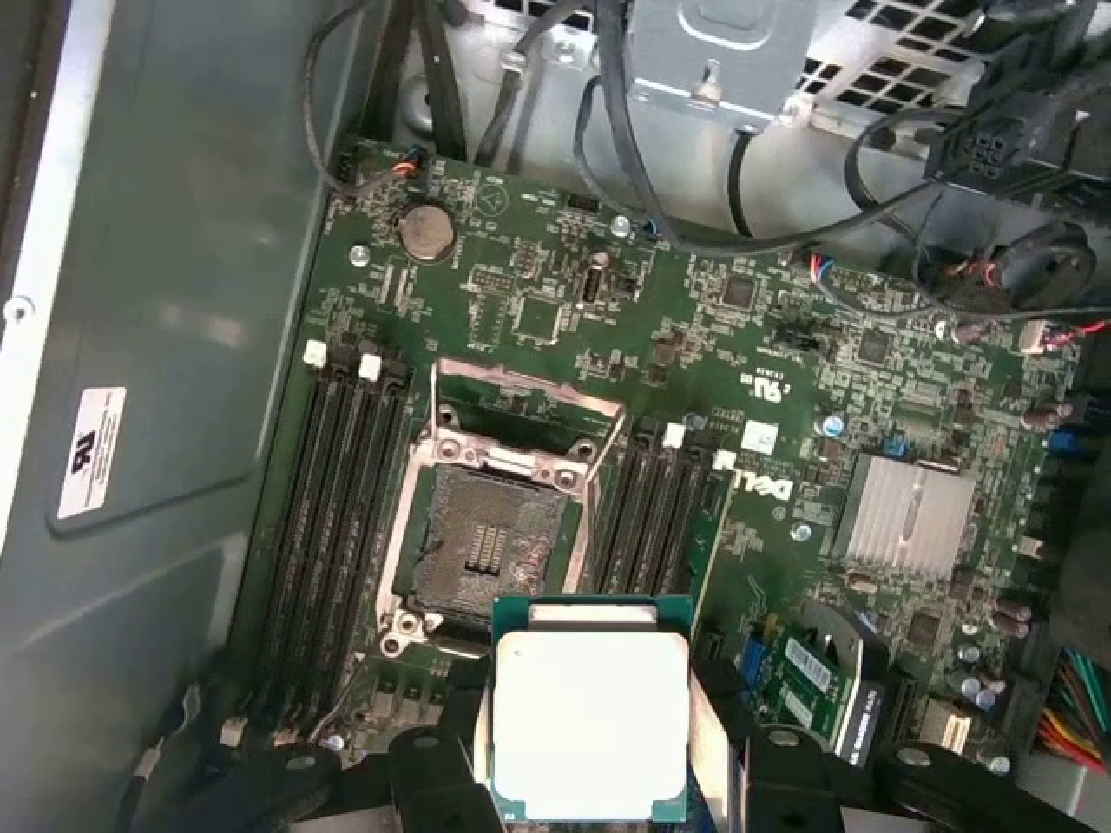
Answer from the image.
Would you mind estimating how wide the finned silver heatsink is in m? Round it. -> 0.05
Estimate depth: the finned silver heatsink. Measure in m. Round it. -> 0.27
